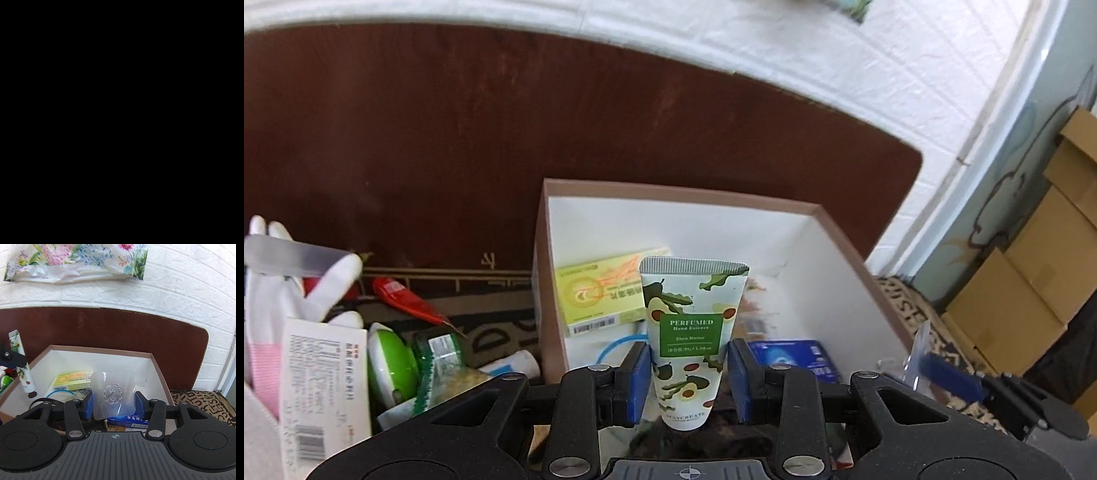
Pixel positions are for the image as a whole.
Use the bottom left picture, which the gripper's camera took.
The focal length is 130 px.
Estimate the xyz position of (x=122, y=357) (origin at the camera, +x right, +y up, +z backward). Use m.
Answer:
(0.012, 0.013, -0.383)

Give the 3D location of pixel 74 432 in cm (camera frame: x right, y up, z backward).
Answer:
(-2.1, -3.4, -5.6)

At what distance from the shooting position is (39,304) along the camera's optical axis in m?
0.350

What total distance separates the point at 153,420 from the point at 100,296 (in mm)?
373

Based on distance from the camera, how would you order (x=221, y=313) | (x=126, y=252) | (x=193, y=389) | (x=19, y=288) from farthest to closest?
(x=193, y=389) > (x=221, y=313) > (x=19, y=288) > (x=126, y=252)

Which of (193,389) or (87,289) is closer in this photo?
(87,289)

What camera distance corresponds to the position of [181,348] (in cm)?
39.3

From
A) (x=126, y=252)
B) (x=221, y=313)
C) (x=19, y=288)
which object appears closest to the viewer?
(x=126, y=252)

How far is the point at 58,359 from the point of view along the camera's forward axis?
1.268 feet

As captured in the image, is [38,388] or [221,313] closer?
[38,388]

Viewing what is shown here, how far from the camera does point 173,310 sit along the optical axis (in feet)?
1.271

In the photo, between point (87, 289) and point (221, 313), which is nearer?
point (87, 289)

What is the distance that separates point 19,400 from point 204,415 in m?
0.303

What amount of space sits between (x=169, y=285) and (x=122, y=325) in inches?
7.99

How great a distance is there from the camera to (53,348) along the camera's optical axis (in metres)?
0.368

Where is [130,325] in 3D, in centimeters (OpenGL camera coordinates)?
(3.6, 10.2, -36.5)

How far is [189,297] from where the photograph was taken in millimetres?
369

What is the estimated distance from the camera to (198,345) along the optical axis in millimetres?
389

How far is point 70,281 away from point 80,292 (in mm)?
45

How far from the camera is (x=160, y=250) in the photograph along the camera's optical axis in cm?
30.1

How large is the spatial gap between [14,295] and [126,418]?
0.515 m

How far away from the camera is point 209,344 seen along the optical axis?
0.442 metres

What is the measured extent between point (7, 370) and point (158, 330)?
1.683 feet
